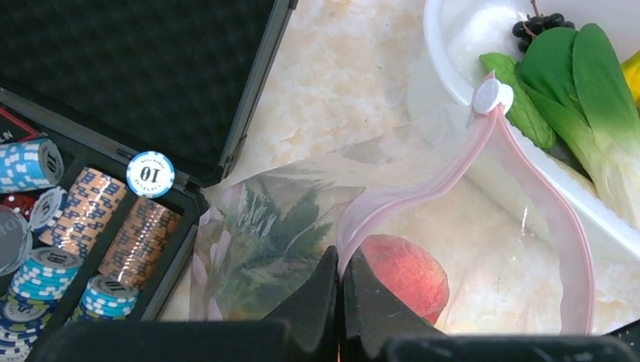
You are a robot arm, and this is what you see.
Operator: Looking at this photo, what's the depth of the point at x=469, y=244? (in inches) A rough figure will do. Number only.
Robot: 17
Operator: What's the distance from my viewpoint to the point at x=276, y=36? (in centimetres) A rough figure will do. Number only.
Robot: 33
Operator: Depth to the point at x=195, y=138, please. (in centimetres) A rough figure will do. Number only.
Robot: 37
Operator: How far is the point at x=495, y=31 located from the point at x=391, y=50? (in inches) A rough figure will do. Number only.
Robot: 5
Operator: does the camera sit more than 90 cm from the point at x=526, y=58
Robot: No.
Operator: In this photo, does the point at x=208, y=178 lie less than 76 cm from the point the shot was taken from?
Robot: Yes.
